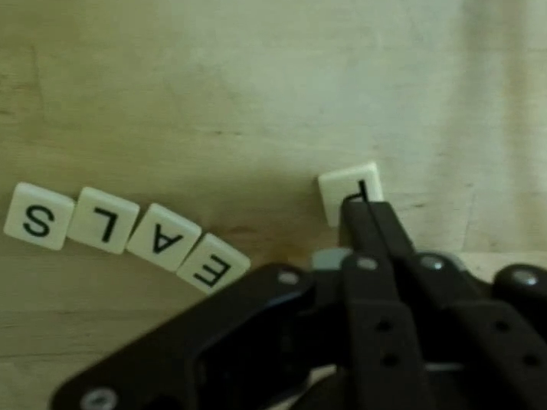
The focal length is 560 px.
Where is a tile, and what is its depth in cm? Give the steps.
Position in the image: (40, 208)
Endpoints: (9, 207), (68, 225)
Size in pixels = sqrt((68 - 9)**2 + (225 - 207)**2) = 62 px
Actual size ~ 1.9 cm
Distance from the camera = focal length * actual size / size in pixels = 560 * 1.9 / 62 = 17.2 cm
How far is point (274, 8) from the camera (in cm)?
15.6
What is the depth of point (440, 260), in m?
0.13
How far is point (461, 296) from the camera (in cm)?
11.3
